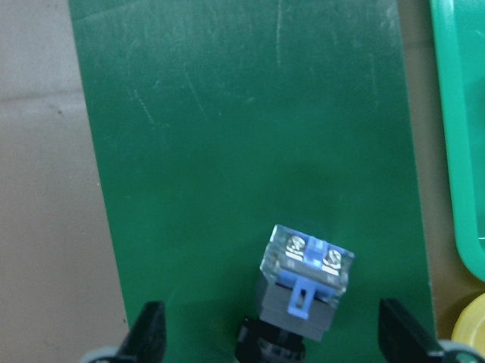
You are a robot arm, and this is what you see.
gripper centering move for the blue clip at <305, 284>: Right by 0.5 inches / up by 0.7 inches
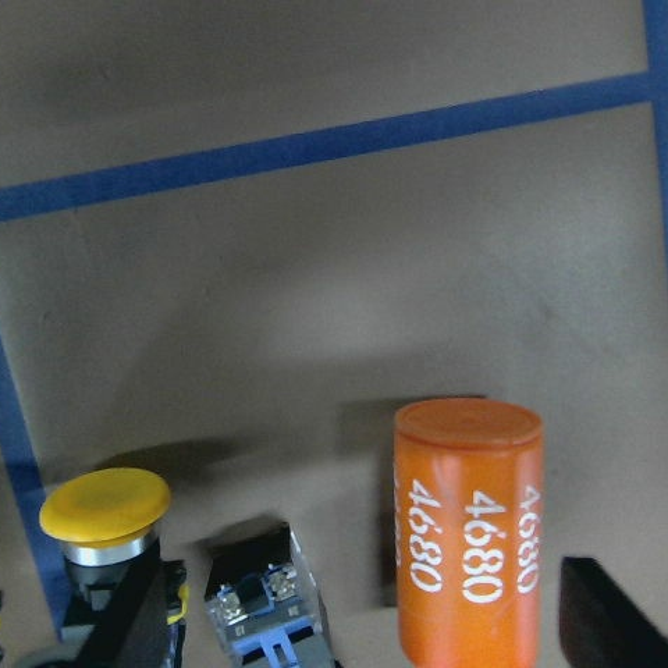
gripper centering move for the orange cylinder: Right by 1.2 inches / up by 0.0 inches
